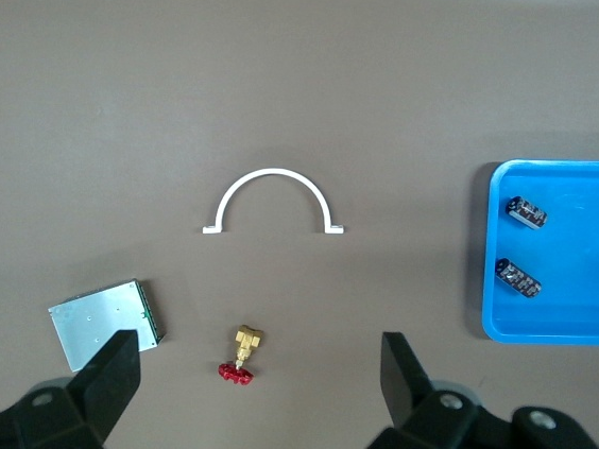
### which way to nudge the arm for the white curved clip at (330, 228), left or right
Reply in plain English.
With respect to the fingers, the white curved clip at (330, 228) is located on the right.

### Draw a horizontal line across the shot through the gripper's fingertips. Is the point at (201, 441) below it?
Yes.

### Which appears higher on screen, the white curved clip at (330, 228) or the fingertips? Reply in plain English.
The white curved clip at (330, 228) is higher in the picture.

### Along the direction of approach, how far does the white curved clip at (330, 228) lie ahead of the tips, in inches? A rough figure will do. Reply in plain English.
Projected onto the approach axis, the distance from the fingertips to the white curved clip at (330, 228) comes to 16 in.

